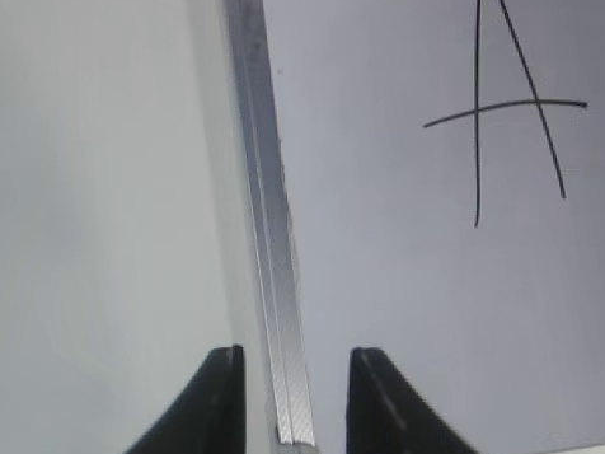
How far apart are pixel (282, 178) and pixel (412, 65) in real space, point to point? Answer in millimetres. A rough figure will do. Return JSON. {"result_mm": 93}
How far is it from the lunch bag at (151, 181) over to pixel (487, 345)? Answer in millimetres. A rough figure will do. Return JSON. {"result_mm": null}
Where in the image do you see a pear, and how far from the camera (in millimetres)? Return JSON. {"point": null, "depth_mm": null}
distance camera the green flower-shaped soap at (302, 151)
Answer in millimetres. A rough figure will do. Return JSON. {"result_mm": null}
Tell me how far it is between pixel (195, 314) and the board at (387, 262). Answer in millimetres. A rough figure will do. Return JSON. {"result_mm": 110}
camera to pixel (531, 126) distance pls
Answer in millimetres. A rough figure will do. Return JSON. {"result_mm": 355}
